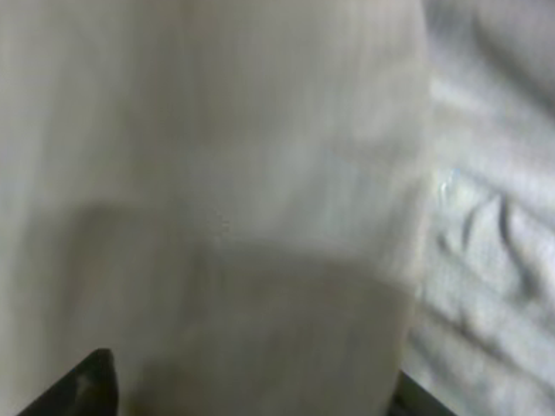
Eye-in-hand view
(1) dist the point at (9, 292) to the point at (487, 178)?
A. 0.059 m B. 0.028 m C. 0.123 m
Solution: C
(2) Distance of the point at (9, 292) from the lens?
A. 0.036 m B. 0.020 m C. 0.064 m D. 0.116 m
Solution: D
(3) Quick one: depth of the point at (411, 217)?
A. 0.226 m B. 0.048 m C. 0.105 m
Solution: C
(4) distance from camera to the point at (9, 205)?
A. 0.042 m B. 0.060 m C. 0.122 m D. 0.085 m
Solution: C
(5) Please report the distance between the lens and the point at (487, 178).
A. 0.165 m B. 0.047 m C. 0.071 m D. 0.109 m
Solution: D
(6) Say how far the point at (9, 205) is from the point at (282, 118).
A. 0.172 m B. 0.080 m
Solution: B
